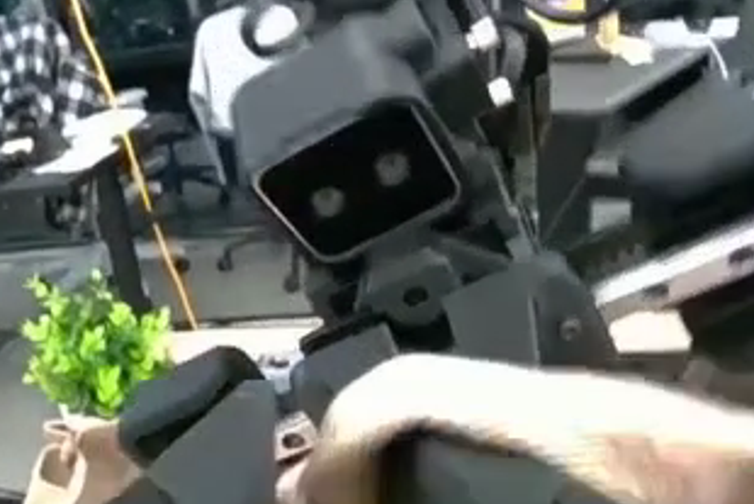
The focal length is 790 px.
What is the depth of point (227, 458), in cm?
8.0
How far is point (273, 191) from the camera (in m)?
0.197
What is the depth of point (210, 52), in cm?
333.6
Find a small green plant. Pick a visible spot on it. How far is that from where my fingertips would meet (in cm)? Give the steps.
Where the fingertips would meet: at (336, 418), depth ≈ 11.0 cm
Small green plant: at (100, 342), depth ≈ 62.8 cm
Ahead = object depth - fingertip depth = 62.8 - 11.0 = 51.8 cm
Right of the fingertips ≈ -13.9 cm
Down from the fingertips ≈ 3.0 cm
Distance = √(ahead² + right² + down²) = √(51.8² + (-13.9)² + 3.0²) = 53.7 cm
